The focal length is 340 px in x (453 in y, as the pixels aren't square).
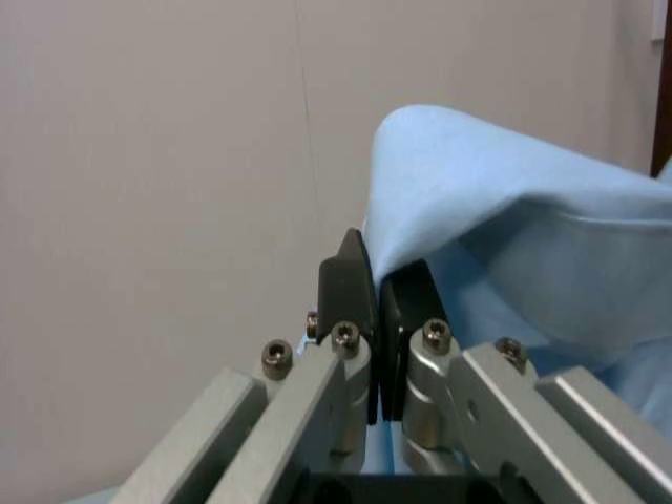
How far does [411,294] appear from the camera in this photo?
0.358 ft

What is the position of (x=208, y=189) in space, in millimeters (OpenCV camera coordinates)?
(-252, -98, 696)

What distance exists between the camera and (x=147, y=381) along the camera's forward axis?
754 millimetres

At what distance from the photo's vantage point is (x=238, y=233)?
725 millimetres

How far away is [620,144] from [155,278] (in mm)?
1118

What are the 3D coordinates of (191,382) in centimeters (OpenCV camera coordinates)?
(-31.7, 21.7, 77.0)

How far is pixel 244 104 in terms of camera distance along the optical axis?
2.216 feet

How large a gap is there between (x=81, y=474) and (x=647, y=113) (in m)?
1.489

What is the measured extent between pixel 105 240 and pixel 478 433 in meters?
0.777

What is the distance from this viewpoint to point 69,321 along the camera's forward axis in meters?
0.700

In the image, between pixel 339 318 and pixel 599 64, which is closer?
pixel 339 318

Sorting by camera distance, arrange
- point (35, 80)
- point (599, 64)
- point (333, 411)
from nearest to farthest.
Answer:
point (333, 411), point (35, 80), point (599, 64)

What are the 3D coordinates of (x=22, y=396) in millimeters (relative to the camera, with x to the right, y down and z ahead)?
(-646, 222, 713)

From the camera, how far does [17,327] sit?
2.245ft

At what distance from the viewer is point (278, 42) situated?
66.4cm

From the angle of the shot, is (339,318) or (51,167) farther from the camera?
(51,167)

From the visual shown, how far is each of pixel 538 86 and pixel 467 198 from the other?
0.835 m

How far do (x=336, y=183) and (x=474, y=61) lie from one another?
358mm

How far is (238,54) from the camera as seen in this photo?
25.82 inches

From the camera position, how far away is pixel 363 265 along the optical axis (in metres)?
0.123

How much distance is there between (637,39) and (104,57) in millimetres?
1151

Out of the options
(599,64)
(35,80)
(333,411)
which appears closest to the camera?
(333,411)

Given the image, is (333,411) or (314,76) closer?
(333,411)
